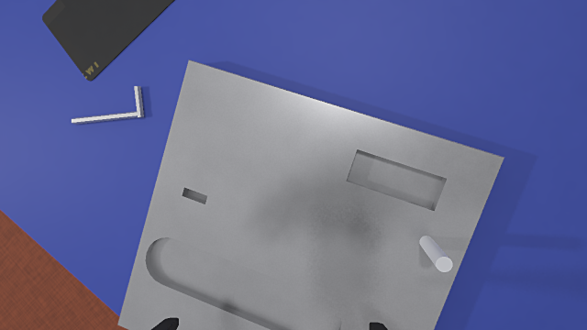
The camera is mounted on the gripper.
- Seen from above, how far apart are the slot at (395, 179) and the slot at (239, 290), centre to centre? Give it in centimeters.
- 10.9 cm
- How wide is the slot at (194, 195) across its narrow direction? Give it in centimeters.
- 0.5 cm
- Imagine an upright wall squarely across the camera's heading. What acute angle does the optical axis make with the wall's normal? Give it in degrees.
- 80 degrees
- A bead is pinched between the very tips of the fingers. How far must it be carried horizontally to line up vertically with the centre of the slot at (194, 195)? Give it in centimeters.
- 7.1 cm
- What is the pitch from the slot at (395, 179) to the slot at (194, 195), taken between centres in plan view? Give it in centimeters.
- 11.3 cm
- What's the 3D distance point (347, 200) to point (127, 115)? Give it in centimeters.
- 14.4 cm
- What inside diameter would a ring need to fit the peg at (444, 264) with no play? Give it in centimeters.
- 0.7 cm
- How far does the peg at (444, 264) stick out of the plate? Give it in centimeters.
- 3.0 cm
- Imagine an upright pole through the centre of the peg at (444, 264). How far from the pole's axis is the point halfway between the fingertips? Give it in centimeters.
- 7.2 cm
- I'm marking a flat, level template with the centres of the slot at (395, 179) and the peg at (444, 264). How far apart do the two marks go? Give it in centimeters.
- 3.6 cm
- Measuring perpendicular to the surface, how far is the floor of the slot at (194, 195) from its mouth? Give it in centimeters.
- 0.6 cm
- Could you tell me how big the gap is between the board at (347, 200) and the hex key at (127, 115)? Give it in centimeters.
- 2.4 cm
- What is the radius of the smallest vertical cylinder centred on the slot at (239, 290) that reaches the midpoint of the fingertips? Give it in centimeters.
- 3.7 cm
